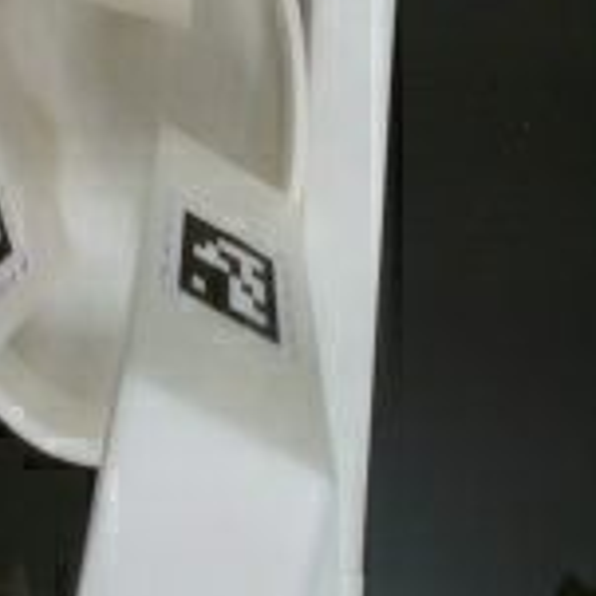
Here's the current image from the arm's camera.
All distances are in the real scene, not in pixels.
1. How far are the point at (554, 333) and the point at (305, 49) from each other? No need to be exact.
About 101 mm.
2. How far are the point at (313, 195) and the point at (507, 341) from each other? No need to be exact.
About 79 mm.
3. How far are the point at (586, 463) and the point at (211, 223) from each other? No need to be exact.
About 145 mm.
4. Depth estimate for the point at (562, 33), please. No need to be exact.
About 196 mm.
